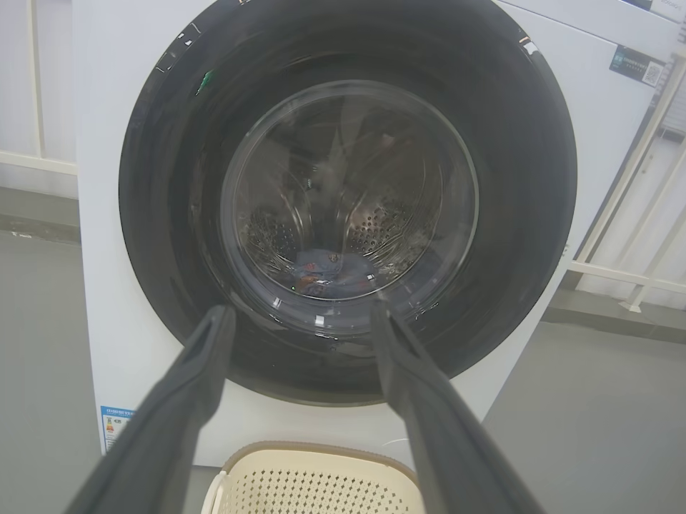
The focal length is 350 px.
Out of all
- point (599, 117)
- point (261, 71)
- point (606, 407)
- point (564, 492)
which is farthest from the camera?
point (606, 407)

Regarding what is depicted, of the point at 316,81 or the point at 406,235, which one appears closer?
the point at 316,81

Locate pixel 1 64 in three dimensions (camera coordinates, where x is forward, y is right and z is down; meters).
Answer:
(0.919, -1.003, -0.574)

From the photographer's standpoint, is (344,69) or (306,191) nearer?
(344,69)

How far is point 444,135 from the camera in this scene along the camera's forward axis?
0.387 meters

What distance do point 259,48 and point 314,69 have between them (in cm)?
5.4

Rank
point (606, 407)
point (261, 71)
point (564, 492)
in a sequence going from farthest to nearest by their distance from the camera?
point (606, 407) > point (564, 492) > point (261, 71)

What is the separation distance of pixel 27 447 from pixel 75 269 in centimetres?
61.4

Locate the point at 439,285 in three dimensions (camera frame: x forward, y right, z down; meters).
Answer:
(0.468, 0.125, 0.038)

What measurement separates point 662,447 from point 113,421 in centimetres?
126.8

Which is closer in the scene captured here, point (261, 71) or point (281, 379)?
point (261, 71)

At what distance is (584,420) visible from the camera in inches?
37.12

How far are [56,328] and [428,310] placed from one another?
838mm

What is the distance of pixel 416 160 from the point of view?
0.413 metres

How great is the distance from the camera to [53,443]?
50.8 cm

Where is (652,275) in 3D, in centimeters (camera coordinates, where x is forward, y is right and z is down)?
(151.7, 128.9, 8.0)

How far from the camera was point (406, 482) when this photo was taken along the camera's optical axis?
0.492m

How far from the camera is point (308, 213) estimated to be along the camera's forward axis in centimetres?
43.7

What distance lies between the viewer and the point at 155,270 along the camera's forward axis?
0.363 metres

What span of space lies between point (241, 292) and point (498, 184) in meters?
0.321

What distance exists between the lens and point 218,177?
373 mm

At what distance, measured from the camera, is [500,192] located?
400 millimetres

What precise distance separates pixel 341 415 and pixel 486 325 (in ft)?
0.819
